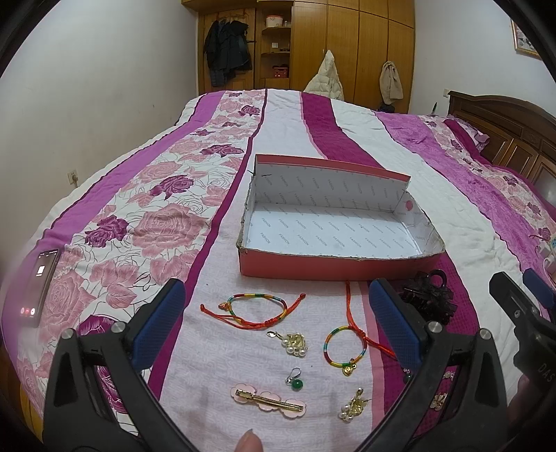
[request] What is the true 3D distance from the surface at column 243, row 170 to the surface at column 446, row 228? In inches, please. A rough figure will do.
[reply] 18
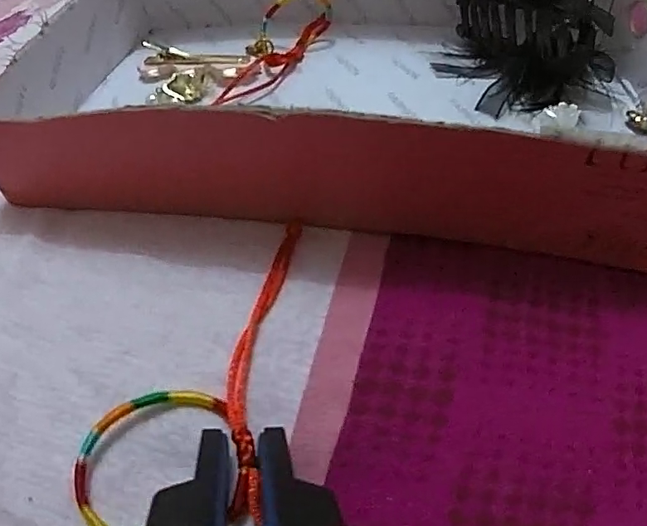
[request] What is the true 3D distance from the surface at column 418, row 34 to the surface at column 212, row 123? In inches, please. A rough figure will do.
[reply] 6
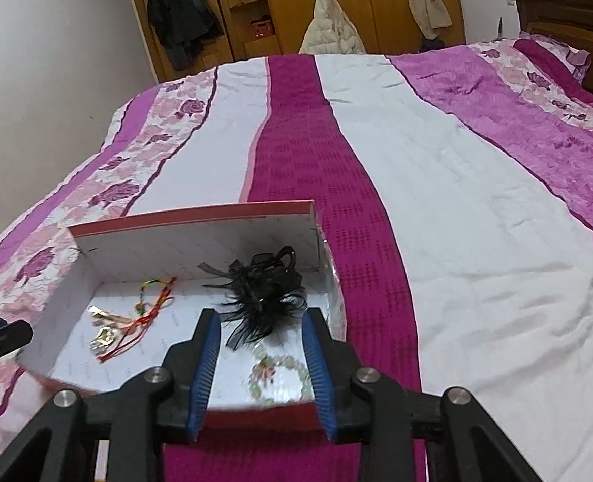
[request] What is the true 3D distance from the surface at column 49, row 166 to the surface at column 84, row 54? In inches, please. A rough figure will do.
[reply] 40
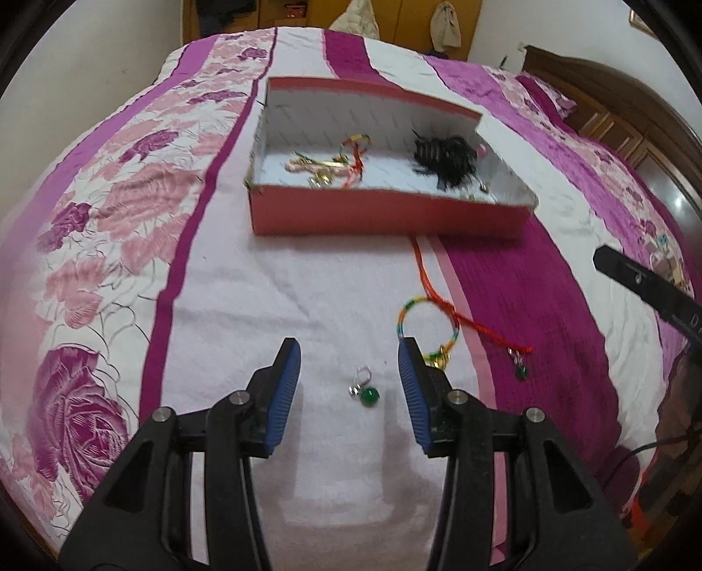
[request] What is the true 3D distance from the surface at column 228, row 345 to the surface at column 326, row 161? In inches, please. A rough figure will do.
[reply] 8
